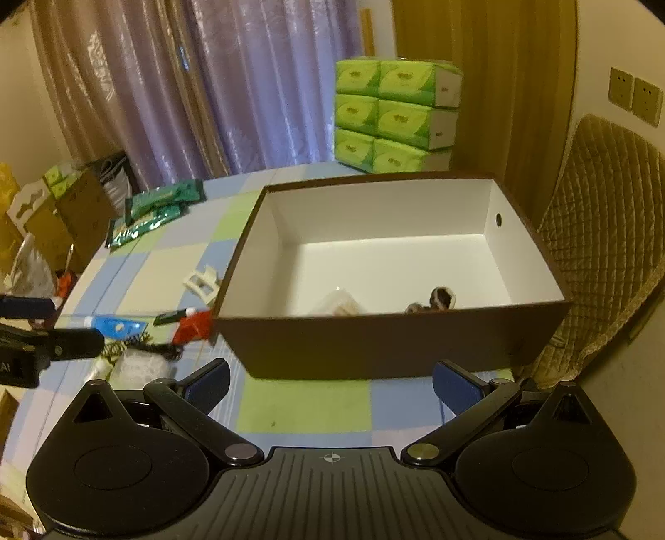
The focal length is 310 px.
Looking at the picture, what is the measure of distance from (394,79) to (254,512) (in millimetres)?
616

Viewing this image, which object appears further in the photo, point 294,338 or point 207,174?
point 207,174

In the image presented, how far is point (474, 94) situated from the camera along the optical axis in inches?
22.62

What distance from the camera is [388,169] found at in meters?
0.581

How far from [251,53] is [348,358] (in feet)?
4.920

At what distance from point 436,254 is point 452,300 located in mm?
117

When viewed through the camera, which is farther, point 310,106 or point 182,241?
point 310,106

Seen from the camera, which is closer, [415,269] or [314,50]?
[415,269]

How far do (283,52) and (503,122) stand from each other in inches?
41.93

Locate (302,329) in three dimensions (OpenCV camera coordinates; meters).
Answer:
(-0.024, 0.035, 0.265)

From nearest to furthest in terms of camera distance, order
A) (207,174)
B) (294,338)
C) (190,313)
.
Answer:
(294,338), (190,313), (207,174)

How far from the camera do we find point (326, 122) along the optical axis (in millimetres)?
1384

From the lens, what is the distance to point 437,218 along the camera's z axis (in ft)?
1.485

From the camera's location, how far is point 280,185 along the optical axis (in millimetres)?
432

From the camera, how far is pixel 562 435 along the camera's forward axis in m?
0.052

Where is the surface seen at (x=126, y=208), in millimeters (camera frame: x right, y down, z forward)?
(-520, -203, 651)

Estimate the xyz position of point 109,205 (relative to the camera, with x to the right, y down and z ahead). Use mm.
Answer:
(-1136, -424, 1262)

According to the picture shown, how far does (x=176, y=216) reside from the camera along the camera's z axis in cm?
64.9

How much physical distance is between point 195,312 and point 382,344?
29.7 centimetres

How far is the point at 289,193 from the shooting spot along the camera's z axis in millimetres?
438

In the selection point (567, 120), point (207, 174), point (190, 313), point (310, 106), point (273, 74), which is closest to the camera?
point (190, 313)

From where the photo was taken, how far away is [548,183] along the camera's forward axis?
2.397 feet

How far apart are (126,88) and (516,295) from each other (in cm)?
188.3
